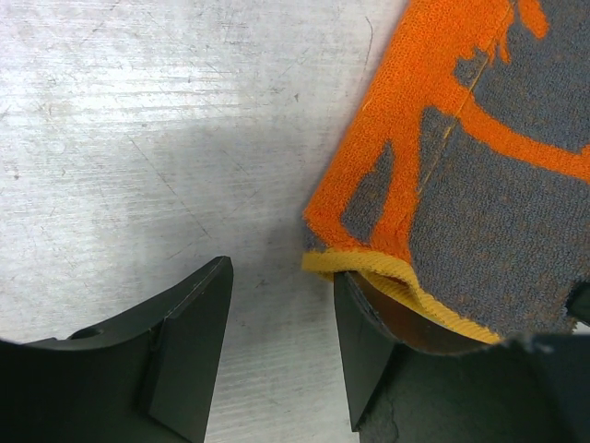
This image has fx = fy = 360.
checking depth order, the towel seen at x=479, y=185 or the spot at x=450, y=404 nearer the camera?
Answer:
The spot at x=450, y=404
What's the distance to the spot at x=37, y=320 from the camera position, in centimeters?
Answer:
13.8cm
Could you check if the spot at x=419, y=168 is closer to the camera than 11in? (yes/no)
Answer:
Yes
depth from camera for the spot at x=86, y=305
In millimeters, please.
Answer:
141mm
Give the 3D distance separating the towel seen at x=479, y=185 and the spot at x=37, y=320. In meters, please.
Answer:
0.189m
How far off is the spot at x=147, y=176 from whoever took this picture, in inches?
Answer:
5.4in
